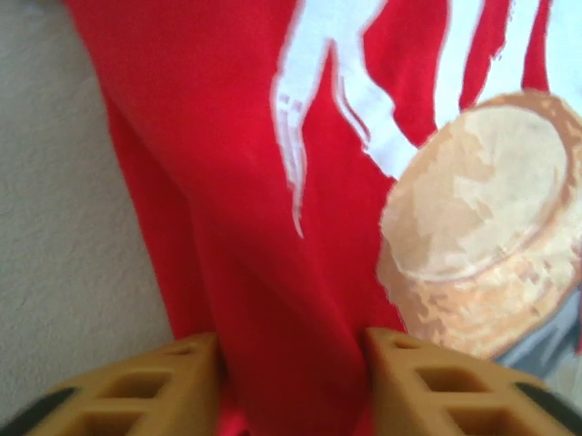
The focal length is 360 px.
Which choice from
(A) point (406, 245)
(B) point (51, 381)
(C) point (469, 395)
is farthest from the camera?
(A) point (406, 245)

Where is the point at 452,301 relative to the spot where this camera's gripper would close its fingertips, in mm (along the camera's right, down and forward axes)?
(55, -5, 25)

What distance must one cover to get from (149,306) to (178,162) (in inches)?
1.57

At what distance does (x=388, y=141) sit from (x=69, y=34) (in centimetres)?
8.6

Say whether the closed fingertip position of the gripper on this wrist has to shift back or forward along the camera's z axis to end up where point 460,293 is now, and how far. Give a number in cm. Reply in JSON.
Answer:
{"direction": "forward", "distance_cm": 2.7}

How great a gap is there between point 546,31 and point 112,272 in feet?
0.610

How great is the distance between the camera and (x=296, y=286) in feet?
0.264

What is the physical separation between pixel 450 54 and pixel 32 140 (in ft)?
0.407

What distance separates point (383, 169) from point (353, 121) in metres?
0.019

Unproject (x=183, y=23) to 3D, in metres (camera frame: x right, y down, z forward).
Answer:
(-0.021, -0.038, 0.069)

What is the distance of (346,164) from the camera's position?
10.2 centimetres

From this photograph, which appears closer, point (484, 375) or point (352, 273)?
point (484, 375)

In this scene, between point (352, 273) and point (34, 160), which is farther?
point (352, 273)

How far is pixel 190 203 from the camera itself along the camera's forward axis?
0.264 ft

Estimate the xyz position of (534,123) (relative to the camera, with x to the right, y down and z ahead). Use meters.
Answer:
(0.099, -0.037, 0.140)

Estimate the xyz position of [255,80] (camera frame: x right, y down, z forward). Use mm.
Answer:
(-7, -31, 80)

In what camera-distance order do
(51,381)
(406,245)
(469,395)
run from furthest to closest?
(406,245)
(51,381)
(469,395)

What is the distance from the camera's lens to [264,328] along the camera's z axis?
83 mm

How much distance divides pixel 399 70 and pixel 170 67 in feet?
0.231

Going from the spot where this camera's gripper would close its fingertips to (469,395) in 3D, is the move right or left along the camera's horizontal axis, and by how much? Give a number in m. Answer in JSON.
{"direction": "right", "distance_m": 0.030}

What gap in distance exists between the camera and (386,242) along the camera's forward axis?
0.370ft

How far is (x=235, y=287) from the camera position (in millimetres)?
81

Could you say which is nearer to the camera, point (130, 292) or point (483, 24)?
point (130, 292)

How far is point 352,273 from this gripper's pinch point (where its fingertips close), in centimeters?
2.6

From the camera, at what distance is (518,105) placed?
5.52 inches

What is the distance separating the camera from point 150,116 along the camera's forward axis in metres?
0.072

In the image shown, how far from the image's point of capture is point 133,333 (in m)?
0.089
